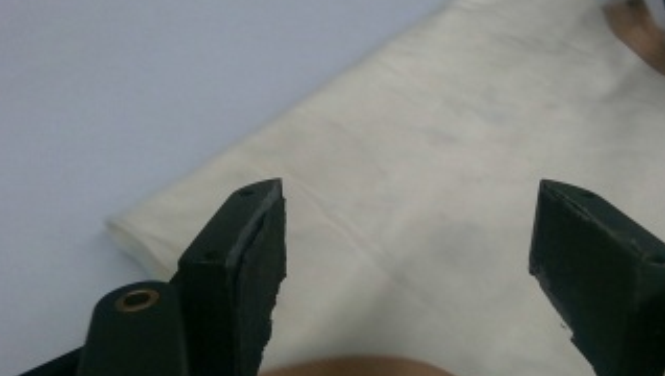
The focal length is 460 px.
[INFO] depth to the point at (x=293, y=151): 192 mm
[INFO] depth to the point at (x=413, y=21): 243 mm
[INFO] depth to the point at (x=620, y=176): 201 mm
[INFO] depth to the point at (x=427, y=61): 228 mm
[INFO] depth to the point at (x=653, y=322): 66 mm
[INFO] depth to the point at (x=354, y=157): 193 mm
